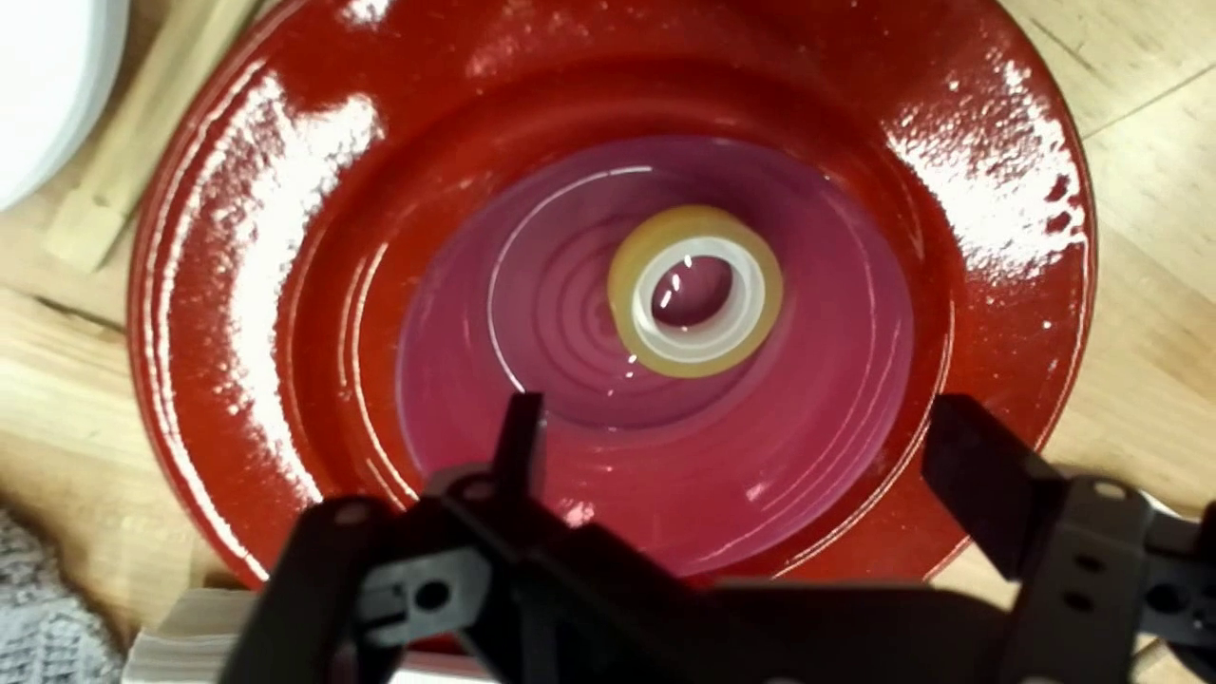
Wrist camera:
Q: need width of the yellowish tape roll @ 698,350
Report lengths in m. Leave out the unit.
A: 0.046
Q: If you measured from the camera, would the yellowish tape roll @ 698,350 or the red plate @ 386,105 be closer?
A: red plate
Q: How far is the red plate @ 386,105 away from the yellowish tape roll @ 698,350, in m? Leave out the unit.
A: 0.099
